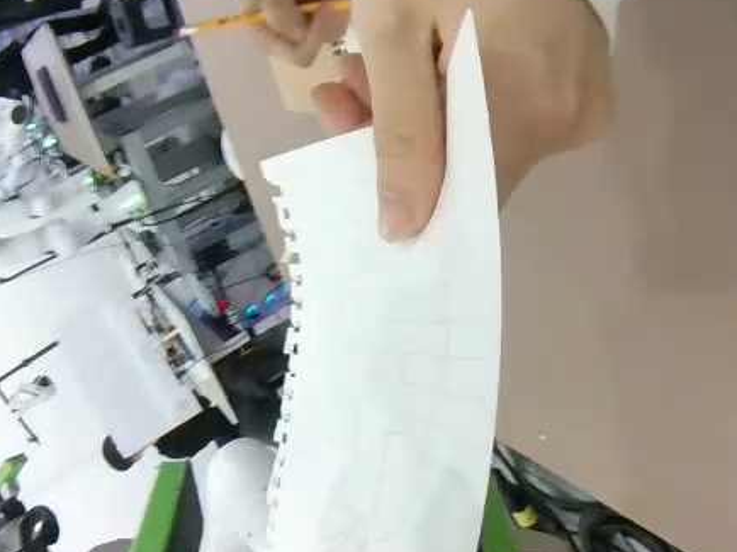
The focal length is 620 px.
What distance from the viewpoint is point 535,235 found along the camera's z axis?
416 millimetres

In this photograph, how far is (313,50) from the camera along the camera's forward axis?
0.472 meters

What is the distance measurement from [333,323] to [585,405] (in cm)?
32.4

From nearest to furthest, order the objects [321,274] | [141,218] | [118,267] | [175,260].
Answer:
[321,274] → [141,218] → [175,260] → [118,267]

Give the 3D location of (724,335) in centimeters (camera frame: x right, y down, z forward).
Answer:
(20.5, 3.0, 31.5)

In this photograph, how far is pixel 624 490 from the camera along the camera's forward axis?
0.462 metres

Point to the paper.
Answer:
[394, 413]

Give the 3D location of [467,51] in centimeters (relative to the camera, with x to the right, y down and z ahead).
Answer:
(2.3, -5.4, 14.1)

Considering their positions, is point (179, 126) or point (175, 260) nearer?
point (179, 126)

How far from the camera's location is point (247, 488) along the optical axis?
78.2 centimetres

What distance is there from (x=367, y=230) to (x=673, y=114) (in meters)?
0.192

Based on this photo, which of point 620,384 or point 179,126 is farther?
point 179,126

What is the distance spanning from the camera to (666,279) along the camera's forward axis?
33.5 cm

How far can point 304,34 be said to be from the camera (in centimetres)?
45.5

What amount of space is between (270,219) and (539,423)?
0.468m

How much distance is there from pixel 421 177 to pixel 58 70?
2.208 meters

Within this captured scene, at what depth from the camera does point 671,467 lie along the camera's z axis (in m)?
0.402

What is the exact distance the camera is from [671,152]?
0.293m
